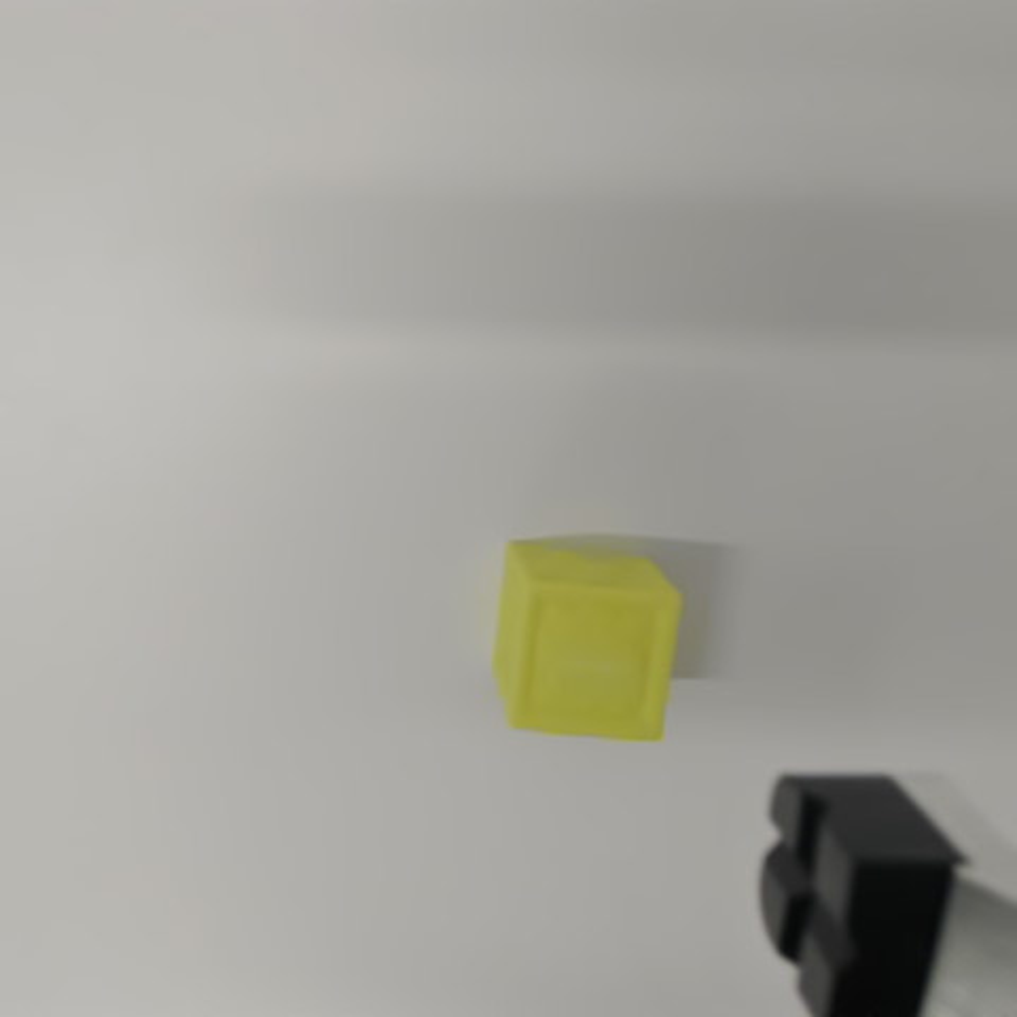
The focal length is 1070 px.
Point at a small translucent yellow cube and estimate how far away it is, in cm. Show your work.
Pixel: (585, 645)
Endpoints: (572, 733), (598, 550)
Size in the image = √((598 − 572)² + (733 − 550)²) = 185 px
True size ≈ 6.9 cm
Depth = focal length × true size / size in the image = 1070 × 6.9 / 185 = 39.9 cm
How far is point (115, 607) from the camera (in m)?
0.426
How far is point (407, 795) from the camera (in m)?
0.443
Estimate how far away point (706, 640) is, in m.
0.424
